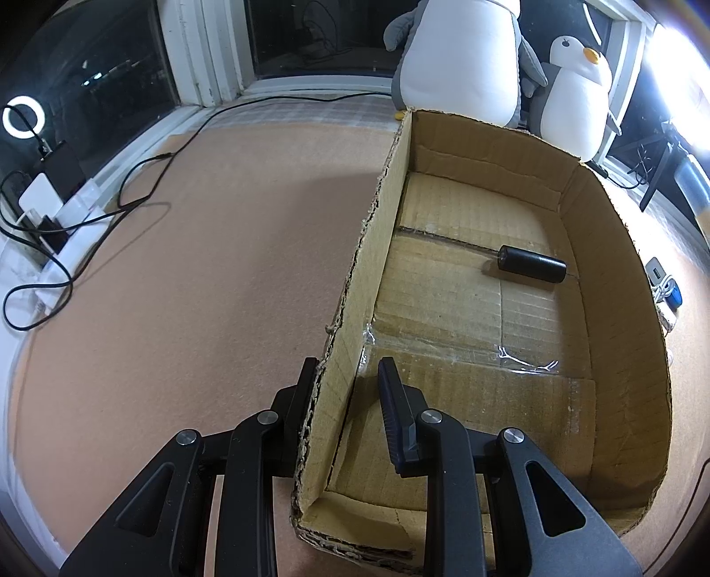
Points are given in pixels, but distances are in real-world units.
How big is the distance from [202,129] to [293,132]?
0.577 ft

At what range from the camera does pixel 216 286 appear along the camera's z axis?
0.164 meters

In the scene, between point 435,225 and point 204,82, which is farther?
point 204,82

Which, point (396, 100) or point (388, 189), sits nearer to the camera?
point (388, 189)

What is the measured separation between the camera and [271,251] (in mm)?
178

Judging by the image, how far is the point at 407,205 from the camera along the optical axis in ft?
0.627

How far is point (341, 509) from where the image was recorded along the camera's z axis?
0.290 feet

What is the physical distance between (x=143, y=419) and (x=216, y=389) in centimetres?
5.8

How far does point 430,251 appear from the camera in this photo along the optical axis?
17.1 cm

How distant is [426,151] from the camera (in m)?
0.204

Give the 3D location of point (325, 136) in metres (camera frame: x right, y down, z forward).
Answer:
(-0.029, -0.179, 0.269)

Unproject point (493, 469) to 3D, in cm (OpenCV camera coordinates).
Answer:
(4.4, 5.3, 6.3)

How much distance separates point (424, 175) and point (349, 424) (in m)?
0.202

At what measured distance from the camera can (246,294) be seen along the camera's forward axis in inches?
6.33

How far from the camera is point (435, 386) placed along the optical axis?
0.126 m

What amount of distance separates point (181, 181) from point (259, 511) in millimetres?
308
